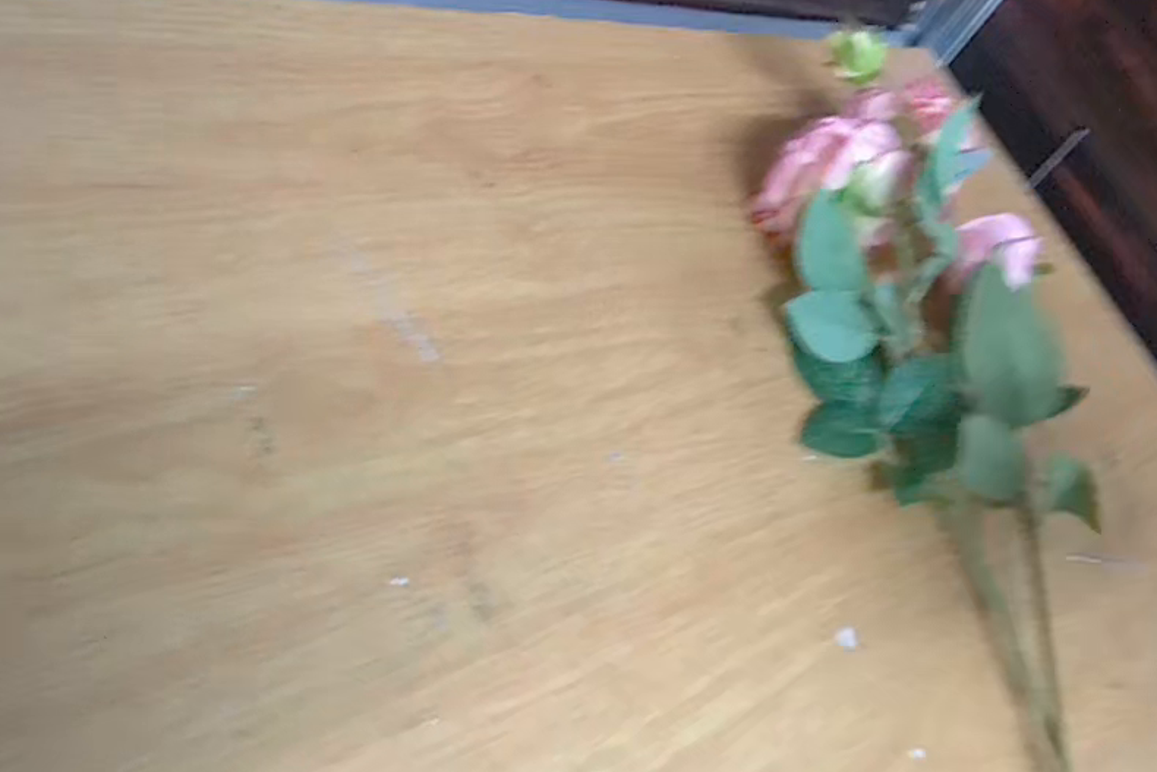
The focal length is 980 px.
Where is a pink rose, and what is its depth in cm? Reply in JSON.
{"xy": [831, 148], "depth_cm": 45.0}
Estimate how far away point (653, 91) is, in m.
0.49
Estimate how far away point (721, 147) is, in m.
0.50
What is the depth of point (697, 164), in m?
0.48
